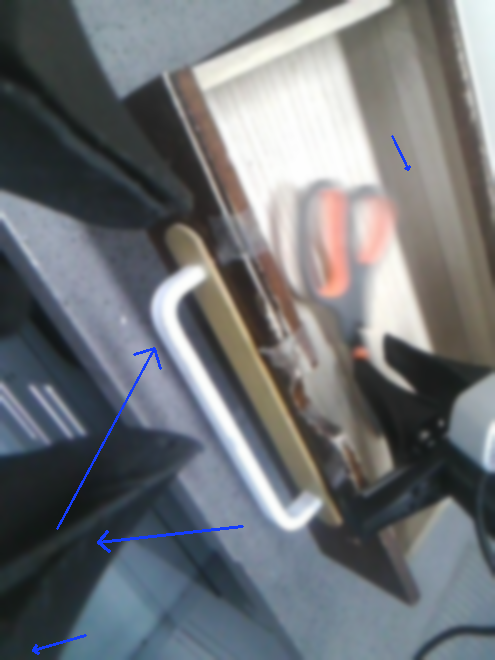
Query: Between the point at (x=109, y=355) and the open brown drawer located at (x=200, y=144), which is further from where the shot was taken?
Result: point at (x=109, y=355)
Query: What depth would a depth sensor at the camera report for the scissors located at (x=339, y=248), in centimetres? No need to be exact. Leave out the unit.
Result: 34
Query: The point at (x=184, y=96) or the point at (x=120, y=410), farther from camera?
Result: point at (x=120, y=410)
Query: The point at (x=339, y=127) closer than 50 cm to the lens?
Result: yep
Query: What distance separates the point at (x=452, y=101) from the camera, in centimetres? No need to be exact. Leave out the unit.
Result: 29
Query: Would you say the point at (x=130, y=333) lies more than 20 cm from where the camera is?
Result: yep
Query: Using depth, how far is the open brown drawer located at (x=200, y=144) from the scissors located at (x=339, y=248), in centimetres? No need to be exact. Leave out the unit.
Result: 17
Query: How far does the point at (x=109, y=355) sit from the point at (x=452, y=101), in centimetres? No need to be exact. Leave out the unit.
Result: 27
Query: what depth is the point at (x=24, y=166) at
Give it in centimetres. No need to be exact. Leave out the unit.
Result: 9
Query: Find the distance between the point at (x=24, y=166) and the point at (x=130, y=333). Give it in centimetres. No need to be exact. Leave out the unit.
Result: 29
